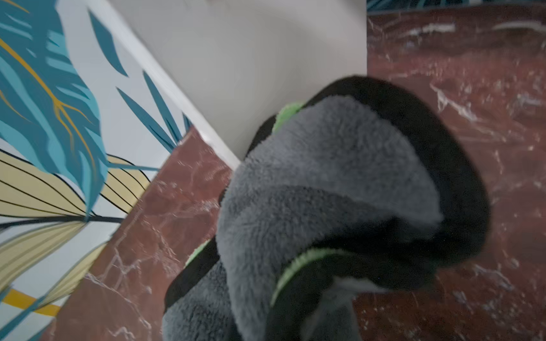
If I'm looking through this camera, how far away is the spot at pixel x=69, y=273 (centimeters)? 31.8 cm
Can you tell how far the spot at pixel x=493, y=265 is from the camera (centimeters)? 14.7 cm
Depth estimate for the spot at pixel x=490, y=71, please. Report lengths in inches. 8.5 in
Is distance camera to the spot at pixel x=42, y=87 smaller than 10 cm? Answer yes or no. No
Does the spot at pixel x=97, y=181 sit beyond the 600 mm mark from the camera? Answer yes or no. No
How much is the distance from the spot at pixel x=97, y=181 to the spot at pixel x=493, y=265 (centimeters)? 44.9 cm
